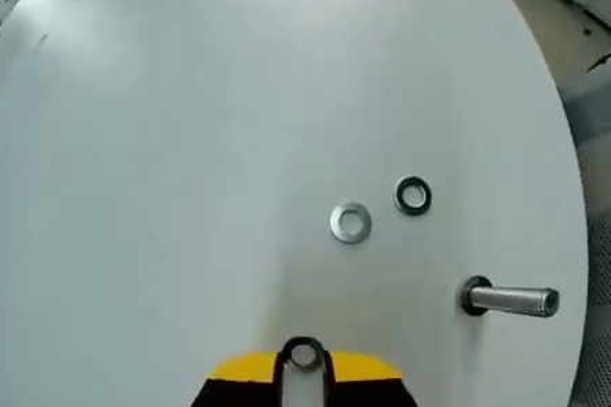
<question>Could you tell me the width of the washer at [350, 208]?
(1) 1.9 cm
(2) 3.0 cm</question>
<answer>(1) 1.9 cm</answer>
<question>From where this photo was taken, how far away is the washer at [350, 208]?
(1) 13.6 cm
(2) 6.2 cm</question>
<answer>(1) 13.6 cm</answer>
